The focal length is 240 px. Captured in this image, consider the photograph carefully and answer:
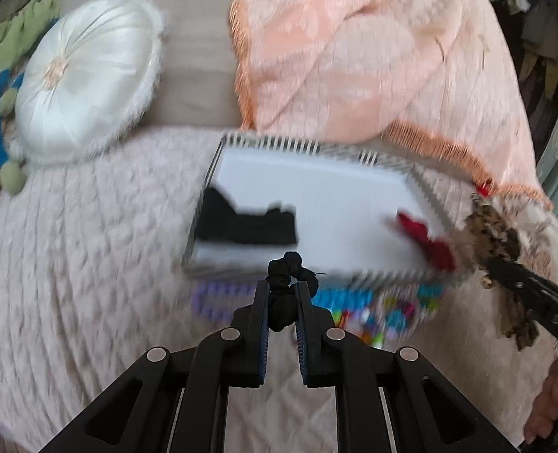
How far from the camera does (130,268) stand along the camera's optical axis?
0.203m

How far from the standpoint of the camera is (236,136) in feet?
1.107

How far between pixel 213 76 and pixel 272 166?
0.835 feet

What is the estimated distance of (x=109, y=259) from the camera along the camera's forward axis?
205 mm

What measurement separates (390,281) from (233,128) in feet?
1.374

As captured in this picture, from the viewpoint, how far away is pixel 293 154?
0.359m

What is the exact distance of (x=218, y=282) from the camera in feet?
0.672

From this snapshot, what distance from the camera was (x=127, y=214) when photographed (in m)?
0.252

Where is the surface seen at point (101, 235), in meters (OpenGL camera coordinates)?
(-0.205, -0.009, -0.223)

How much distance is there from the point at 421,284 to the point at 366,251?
73mm

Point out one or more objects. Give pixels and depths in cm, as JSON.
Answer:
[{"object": "black scrunchie", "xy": [285, 285], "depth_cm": 11.8}, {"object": "tray", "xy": [322, 180], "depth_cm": 33.9}, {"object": "quilted bed", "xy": [89, 231], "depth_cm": 22.2}]

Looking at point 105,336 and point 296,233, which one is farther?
point 296,233

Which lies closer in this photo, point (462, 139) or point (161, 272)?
point (161, 272)

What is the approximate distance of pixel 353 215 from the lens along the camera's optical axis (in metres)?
0.299

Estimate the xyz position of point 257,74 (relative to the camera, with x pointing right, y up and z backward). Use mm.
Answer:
(-37, 268, -361)

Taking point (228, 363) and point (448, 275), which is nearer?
point (228, 363)

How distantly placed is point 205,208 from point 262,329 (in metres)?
0.156

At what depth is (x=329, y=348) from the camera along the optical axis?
2.67 inches
